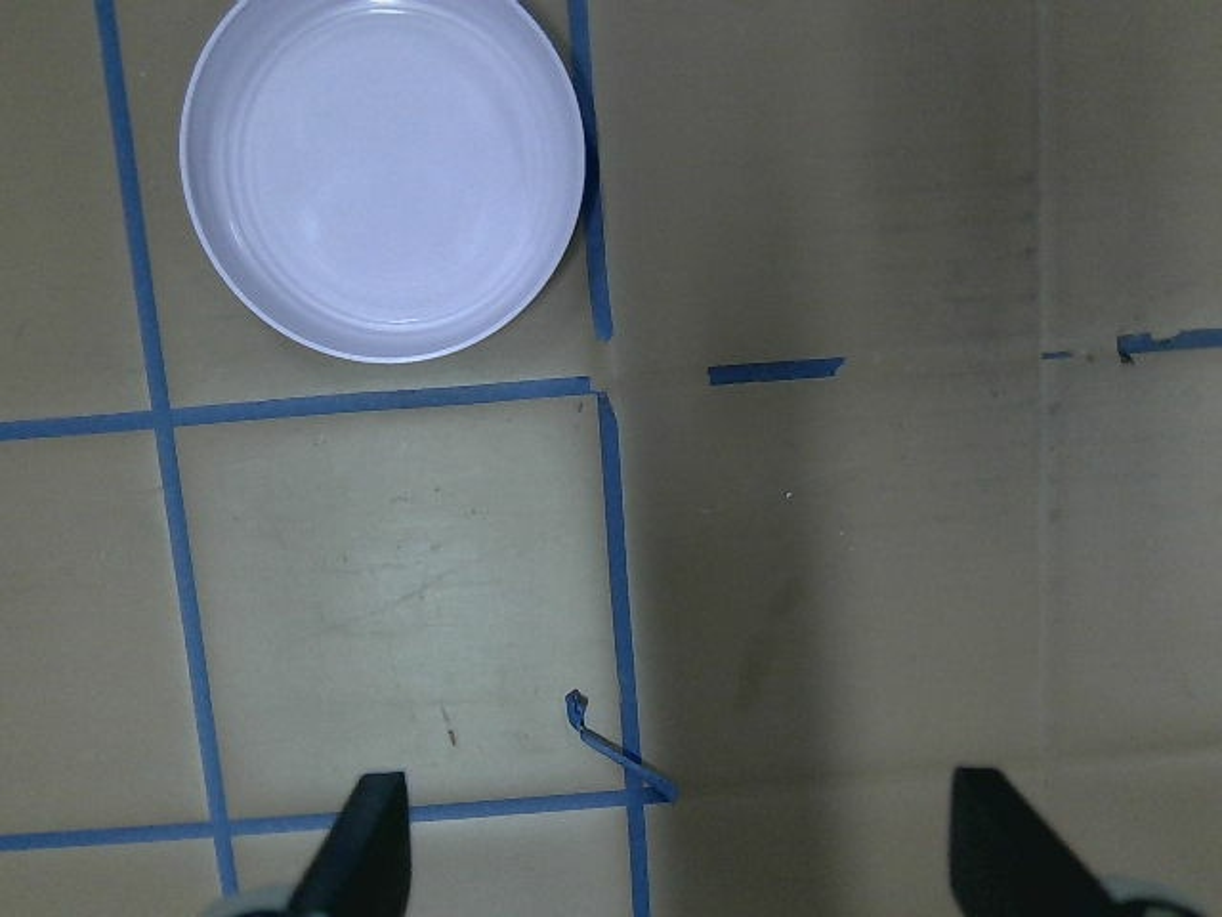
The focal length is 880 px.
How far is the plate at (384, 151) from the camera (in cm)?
43.5
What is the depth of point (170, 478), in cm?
48.2
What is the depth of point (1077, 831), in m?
0.52
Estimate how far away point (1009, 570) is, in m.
0.50
